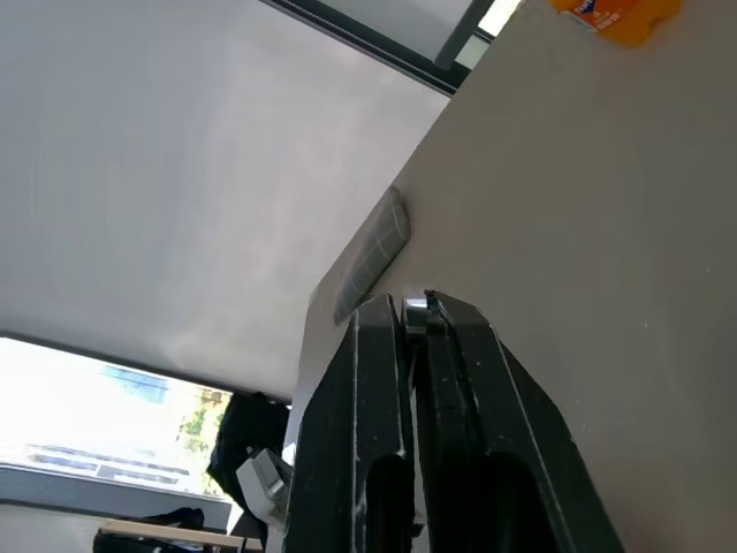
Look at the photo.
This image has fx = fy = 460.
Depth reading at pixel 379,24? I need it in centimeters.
roughly 76.5 cm
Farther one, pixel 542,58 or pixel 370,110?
pixel 370,110
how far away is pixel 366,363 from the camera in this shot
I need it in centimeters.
roughly 6.8 cm
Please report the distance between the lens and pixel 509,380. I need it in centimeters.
roughly 6.8 cm
